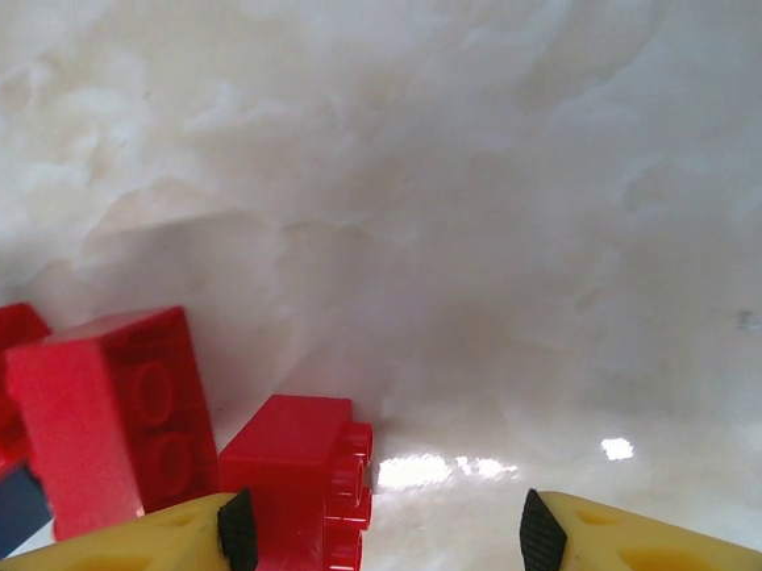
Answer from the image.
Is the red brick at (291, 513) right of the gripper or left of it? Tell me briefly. left
